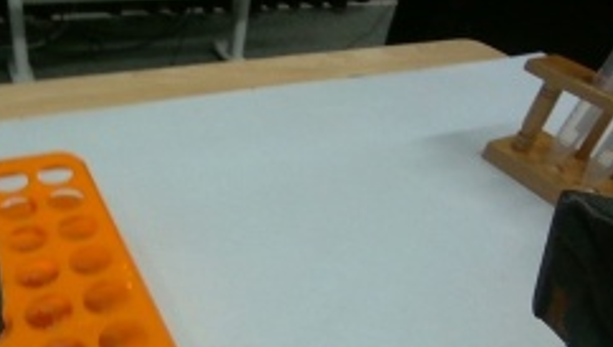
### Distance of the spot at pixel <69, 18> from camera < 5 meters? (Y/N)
Y

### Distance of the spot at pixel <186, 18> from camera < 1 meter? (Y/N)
N

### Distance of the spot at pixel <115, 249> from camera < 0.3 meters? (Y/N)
Y

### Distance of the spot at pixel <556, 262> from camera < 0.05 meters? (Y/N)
N

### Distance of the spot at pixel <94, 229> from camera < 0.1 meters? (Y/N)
N

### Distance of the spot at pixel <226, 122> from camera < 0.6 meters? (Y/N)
Y

